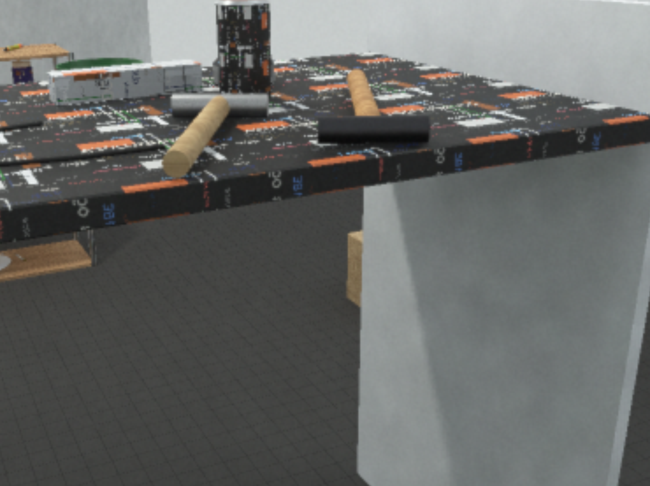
How far from the camera would you say the can seen at (245, 44) is? A rough figure will do.
1039mm.

What's the 3D distance the hammer seen at (369, 121) to the can seen at (245, 44)? A rough figure will do.
262mm.

Find the real distance, not the image one, between pixel (148, 81) and pixel (308, 123). A rough figure will do.
278mm.

What's farther from the viewpoint: pixel (148, 81) or the hammer seen at (369, 121)?
Pixel (148, 81).

Which is farther away in this picture, pixel (308, 123) or pixel (290, 78)?
Pixel (290, 78).

